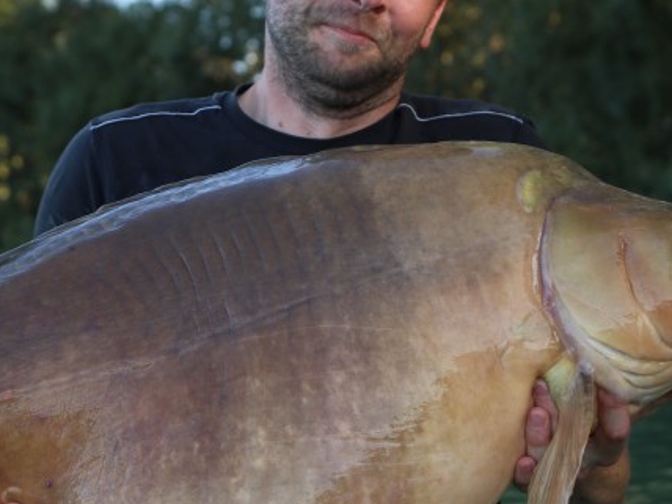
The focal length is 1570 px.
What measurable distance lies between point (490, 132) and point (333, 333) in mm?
1050

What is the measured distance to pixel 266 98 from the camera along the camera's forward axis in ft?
11.7

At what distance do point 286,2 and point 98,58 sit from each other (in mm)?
19937

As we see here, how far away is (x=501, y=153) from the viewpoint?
288cm

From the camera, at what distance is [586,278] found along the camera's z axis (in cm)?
273

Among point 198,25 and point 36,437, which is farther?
point 198,25

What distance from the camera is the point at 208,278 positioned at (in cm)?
274

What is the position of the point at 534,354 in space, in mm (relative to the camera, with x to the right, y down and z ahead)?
(336, 173, 2696)

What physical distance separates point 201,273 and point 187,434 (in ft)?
0.97

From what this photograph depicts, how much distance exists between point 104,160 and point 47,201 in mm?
168

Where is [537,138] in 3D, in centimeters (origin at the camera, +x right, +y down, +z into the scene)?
(47, -26, 370)

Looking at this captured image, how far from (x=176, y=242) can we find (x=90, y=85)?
66.9ft

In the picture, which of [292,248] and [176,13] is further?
[176,13]

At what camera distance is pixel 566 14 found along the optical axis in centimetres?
1927

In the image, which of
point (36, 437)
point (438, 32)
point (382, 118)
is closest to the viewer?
point (36, 437)

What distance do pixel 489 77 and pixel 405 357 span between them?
1765 centimetres

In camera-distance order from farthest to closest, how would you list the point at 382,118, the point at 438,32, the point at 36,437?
the point at 438,32 > the point at 382,118 > the point at 36,437

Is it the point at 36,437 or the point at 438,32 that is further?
the point at 438,32

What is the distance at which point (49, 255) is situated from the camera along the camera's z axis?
9.16ft

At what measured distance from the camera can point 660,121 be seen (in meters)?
18.8

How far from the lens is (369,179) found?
2.85 m

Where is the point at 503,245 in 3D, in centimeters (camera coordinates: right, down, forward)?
(29, -1, 275)

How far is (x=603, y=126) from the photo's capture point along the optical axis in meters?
19.0
